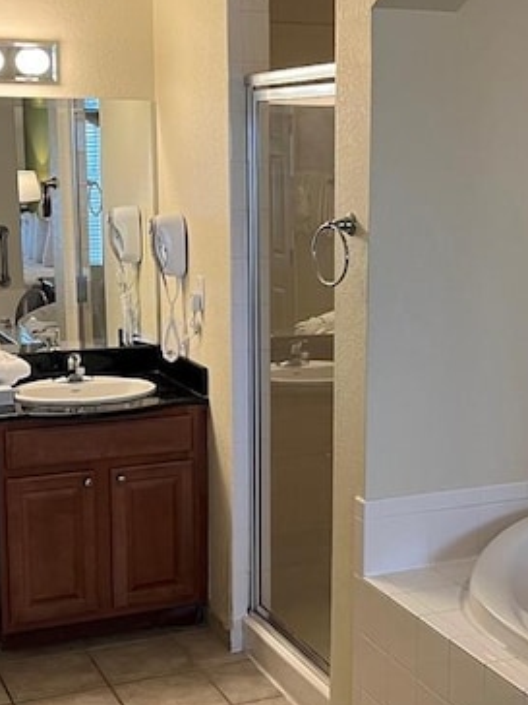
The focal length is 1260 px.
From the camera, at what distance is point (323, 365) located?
3.78 m

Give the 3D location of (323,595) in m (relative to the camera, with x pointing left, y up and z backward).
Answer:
(-0.18, -0.73, -3.76)

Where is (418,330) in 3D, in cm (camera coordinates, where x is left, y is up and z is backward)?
(-37, 5, -304)

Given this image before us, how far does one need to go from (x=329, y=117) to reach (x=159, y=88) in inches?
43.2

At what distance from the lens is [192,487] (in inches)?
160

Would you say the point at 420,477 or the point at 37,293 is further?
the point at 37,293

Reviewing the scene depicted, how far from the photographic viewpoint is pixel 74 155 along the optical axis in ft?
14.2

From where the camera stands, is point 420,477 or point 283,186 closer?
point 420,477

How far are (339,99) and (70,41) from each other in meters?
1.54

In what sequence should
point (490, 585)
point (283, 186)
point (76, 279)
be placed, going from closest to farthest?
point (490, 585) < point (283, 186) < point (76, 279)

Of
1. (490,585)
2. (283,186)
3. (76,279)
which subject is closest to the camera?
(490,585)

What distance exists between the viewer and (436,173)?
2991mm

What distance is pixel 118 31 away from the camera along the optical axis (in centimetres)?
433

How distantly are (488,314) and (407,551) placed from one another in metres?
0.62

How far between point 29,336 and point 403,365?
1.72 m

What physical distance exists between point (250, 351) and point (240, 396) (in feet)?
0.46

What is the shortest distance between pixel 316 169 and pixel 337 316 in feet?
1.94

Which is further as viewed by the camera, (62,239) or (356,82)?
(62,239)

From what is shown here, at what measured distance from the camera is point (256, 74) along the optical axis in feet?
12.1

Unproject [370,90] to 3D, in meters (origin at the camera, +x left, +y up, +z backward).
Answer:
(-0.24, 0.60, -2.89)

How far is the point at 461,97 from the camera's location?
2.99 meters

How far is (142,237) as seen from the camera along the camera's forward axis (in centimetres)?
438

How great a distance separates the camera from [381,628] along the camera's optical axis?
2988mm
